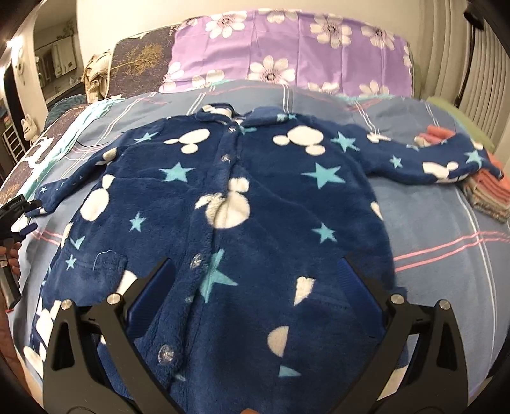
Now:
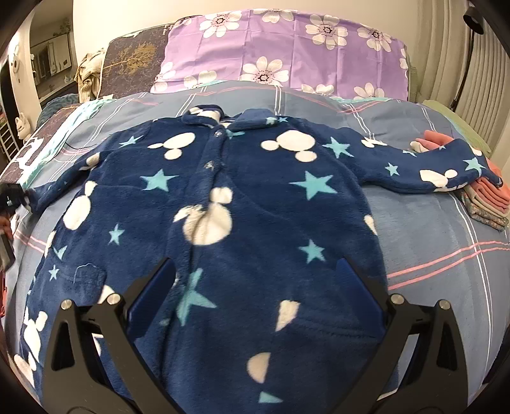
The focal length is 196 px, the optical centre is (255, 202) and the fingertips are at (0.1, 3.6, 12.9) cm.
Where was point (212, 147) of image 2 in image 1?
[227, 142]
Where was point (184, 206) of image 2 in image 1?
[204, 194]
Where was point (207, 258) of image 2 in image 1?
[228, 240]
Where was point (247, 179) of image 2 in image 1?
[262, 170]
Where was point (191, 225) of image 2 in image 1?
[212, 210]
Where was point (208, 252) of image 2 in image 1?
[229, 234]
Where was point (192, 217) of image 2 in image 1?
[213, 203]
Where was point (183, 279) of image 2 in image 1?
[206, 259]
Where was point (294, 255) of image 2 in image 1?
[308, 236]
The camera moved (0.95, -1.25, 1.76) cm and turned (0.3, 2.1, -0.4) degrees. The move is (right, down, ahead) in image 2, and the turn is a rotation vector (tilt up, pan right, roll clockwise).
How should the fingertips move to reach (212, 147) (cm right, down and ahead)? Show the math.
In image 1: (227, 142)
Lens distortion: small
Without the rotation = (227, 142) rotated by (-0.3, -2.1, 0.4) degrees = (220, 143)
Shift in x = 220 − 212 = 8 px, too small to triangulate
Estimated depth ≈ 28.0 cm
Right of the camera ≈ -6.4 cm
Down from the camera ≈ -8.1 cm
Offset = (right, down, depth) − fingertips = (-6.4, -8.1, 28.0) − (0.1, 3.6, 12.9) = (-6.5, -11.7, 15.1) cm
Would the fingertips close on that exact spot? no
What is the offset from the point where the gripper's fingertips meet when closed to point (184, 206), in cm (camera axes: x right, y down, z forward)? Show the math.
In image 1: (204, 194)
Lens distortion: too large to triangulate
Estimated depth ≈ 20.2 cm
Right of the camera ≈ -7.6 cm
Down from the camera ≈ 0.4 cm
Offset = (right, down, depth) − fingertips = (-7.6, 0.4, 20.2) − (0.1, 3.6, 12.9) = (-7.7, -3.2, 7.3) cm
Would the fingertips close on that exact spot? no
